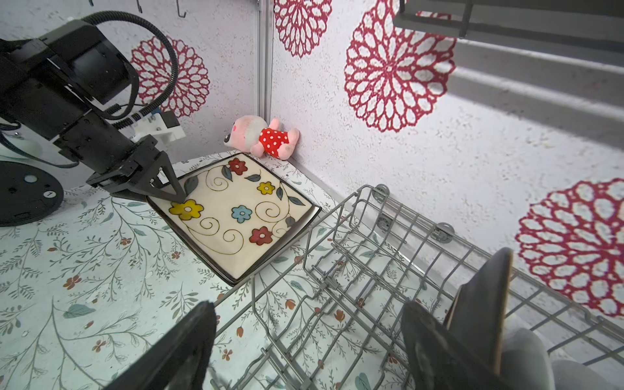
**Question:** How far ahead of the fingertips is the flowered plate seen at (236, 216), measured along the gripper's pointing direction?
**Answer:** 0.260m

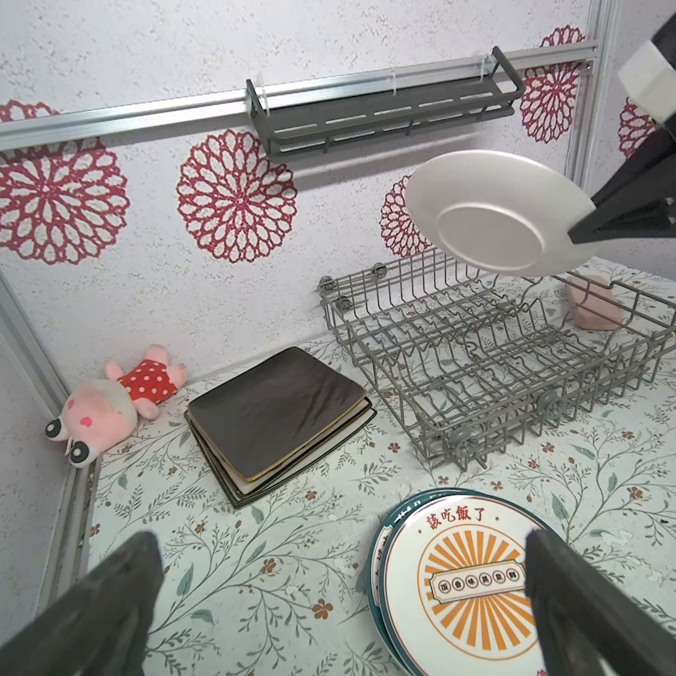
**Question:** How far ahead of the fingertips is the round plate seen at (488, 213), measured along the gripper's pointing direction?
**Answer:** 0.277m

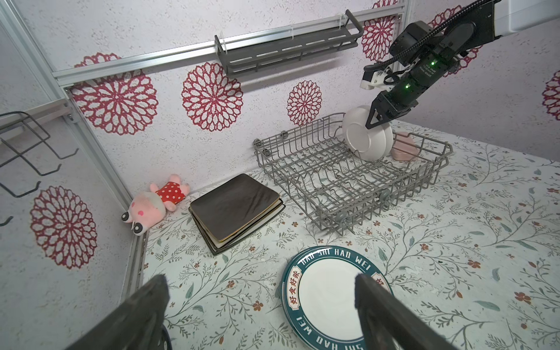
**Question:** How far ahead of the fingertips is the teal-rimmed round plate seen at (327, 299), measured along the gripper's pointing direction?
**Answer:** 0.160m

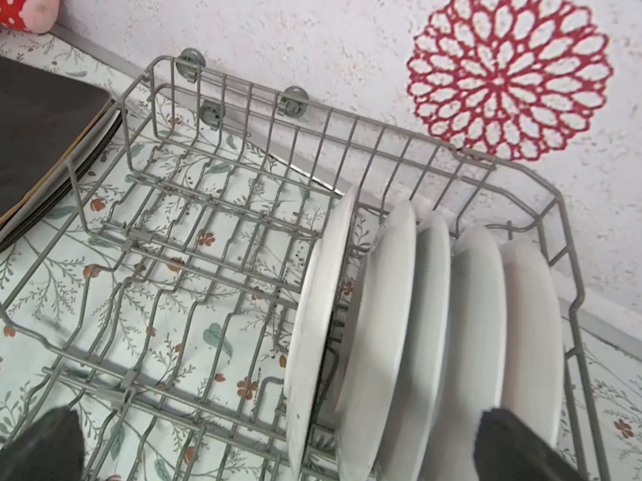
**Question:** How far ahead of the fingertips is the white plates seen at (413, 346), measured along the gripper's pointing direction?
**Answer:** 0.102m

